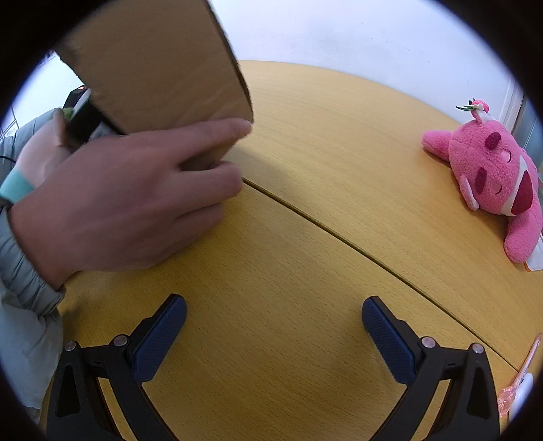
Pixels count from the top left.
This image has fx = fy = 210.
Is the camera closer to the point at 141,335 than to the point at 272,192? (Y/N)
Y
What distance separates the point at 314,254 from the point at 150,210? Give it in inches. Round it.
4
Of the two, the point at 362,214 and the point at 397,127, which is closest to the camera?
point at 362,214
